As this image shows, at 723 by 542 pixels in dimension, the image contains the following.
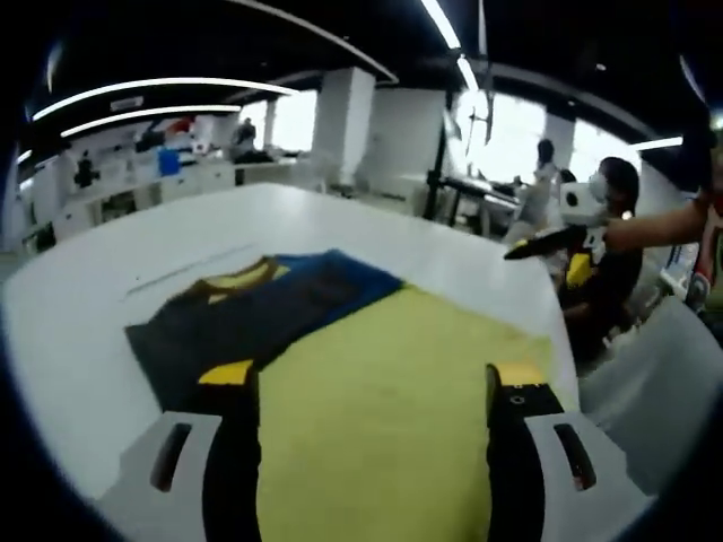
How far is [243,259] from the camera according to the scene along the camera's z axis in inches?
14.37

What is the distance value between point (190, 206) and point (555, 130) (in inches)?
193.47

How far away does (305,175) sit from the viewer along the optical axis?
2.484m

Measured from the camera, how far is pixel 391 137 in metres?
4.196

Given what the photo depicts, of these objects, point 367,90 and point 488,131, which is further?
point 367,90

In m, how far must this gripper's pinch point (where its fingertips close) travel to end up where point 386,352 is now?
0.115

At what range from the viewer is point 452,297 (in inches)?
13.66

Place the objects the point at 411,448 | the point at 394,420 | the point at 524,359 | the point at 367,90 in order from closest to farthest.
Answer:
1. the point at 411,448
2. the point at 394,420
3. the point at 524,359
4. the point at 367,90

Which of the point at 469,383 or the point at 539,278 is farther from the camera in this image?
the point at 539,278

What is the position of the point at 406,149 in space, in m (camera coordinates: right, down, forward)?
(0.673, -2.230, 4.169)

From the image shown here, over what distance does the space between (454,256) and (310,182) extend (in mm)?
2412

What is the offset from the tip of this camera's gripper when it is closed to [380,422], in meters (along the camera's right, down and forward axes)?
(0.010, 0.073, 0.036)

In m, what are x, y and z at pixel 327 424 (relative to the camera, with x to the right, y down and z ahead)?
(-0.033, 0.120, 0.152)

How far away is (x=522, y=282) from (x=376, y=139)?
184.25 inches

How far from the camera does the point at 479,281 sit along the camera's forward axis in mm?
404

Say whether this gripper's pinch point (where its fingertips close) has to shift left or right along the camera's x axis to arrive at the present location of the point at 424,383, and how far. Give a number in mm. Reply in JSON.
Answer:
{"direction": "right", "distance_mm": 52}

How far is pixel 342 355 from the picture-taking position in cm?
22.1

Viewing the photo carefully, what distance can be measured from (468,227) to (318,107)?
3.567 metres

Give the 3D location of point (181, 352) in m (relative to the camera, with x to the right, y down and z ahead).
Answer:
(-0.188, 0.086, 0.171)

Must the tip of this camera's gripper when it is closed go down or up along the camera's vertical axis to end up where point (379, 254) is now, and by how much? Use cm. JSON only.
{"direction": "up", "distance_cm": 7.3}

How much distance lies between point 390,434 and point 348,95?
4.443 metres

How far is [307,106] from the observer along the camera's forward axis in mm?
4263

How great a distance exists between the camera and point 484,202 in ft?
6.336

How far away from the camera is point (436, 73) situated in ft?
10.627

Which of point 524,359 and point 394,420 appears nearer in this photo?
point 394,420

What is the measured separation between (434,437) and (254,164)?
2.749 metres

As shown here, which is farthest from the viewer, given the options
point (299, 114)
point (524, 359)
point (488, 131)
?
point (299, 114)
